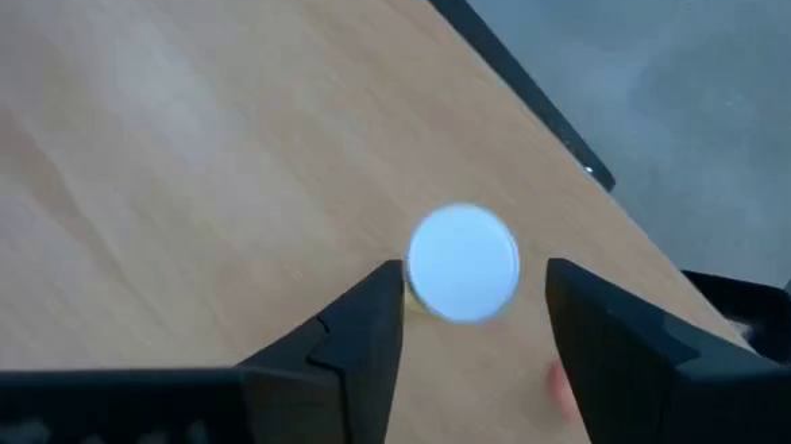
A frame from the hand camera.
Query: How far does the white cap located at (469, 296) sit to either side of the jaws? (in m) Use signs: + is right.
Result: -0.004
